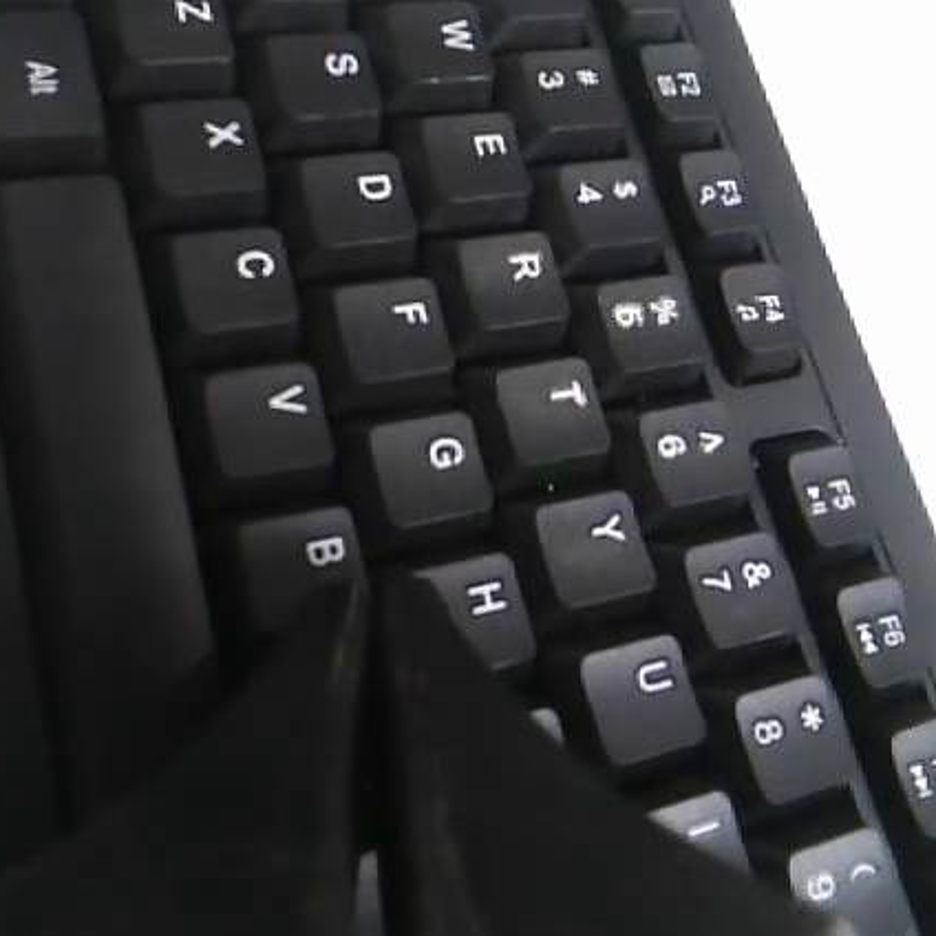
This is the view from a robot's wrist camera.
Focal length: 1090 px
Camera view: the keyboard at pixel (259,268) left or right of the gripper?
From what I can see, left.
What forward advance puts the fingertips level with the keyboard? A rough figure will do.
About 4cm, forward only.
Which way, up or down in the wrist camera picture, should the jaws move so they point straight at the keyboard?
Shift up.
